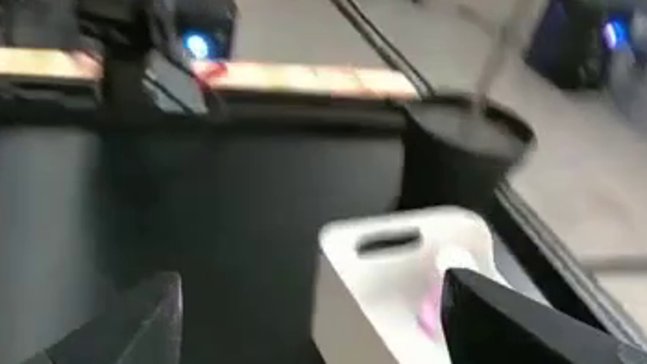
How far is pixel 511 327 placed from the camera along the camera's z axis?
8.4cm

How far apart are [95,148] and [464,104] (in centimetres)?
36.9

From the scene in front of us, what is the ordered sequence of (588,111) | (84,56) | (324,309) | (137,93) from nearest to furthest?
(324,309) → (137,93) → (84,56) → (588,111)

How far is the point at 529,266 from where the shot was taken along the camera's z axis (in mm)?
545

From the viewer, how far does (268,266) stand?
1.584 ft

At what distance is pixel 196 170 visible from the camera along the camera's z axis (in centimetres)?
58.3

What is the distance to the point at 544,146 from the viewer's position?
2.727m

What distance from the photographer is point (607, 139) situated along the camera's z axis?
2.908 metres

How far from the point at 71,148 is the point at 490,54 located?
10.636 ft

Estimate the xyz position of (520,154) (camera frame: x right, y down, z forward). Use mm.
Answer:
(166, -23, 528)

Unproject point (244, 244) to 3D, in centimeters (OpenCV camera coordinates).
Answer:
(-6.7, 5.3, 50.0)

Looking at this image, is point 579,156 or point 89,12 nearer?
point 89,12

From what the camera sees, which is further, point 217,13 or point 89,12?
point 217,13

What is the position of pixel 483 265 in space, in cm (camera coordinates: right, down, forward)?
(11.7, 6.2, 45.5)

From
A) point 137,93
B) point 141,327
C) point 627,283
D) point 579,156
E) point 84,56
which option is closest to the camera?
point 141,327

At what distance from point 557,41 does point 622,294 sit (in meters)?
1.812

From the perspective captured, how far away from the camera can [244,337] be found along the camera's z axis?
41.4 cm

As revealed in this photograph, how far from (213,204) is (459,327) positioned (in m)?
0.457

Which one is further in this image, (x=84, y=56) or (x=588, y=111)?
(x=588, y=111)

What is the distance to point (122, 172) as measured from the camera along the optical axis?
0.555m

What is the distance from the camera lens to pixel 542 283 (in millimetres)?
531

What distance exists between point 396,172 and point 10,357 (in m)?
0.422

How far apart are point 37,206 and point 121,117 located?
16.8cm
